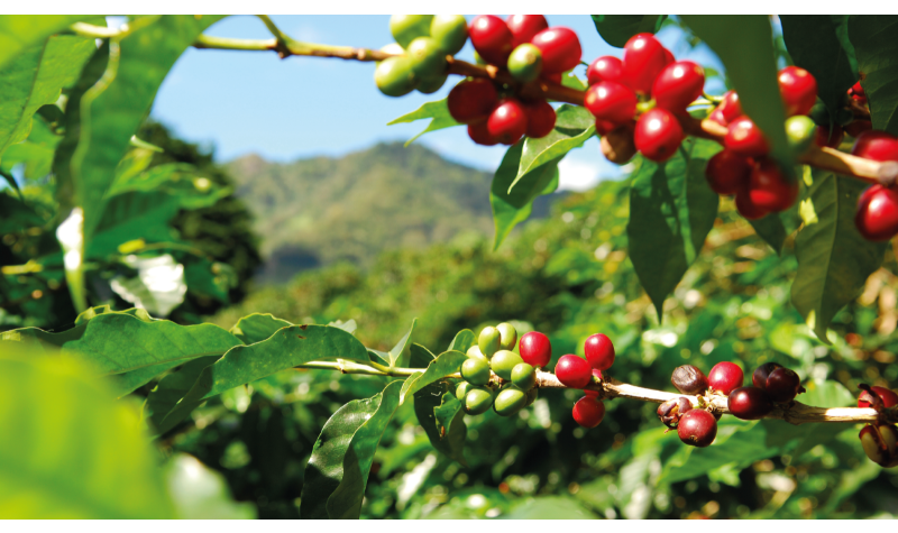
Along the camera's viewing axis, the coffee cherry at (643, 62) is 16.7 cm out.
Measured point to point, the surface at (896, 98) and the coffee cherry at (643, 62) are 8.3 cm apart.
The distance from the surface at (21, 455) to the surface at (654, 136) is 13.4 cm.
